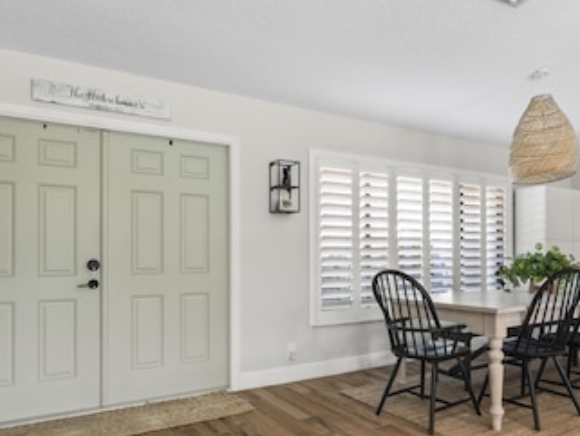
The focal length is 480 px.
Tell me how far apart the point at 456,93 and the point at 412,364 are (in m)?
2.49

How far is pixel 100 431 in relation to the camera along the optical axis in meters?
3.06

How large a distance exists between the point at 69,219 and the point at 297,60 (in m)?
1.94

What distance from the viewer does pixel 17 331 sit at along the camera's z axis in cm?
330

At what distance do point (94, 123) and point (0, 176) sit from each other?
26.6 inches

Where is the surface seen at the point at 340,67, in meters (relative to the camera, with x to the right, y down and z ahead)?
(0.41, -1.12, 3.73)

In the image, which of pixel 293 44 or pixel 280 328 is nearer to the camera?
pixel 293 44

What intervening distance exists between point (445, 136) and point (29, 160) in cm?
387

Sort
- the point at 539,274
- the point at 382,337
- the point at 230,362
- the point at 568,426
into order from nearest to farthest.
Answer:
the point at 568,426
the point at 539,274
the point at 230,362
the point at 382,337

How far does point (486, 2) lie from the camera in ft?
9.90

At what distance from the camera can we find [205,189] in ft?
13.0

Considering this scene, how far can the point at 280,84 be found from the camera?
3.93 metres

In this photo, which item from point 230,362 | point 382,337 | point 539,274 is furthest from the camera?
point 382,337

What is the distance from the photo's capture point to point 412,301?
125 inches

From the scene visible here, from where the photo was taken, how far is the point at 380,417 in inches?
121

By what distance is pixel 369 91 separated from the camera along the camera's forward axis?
4115 mm

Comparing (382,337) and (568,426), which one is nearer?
(568,426)

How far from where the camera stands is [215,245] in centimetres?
395

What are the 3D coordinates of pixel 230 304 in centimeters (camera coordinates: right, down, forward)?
(-46, 72, 395)

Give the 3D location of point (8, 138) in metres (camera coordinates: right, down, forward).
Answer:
(-1.78, -0.49, 3.39)

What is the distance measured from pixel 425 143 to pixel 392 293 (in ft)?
7.56

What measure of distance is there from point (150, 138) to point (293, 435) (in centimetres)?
237

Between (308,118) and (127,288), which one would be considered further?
(308,118)
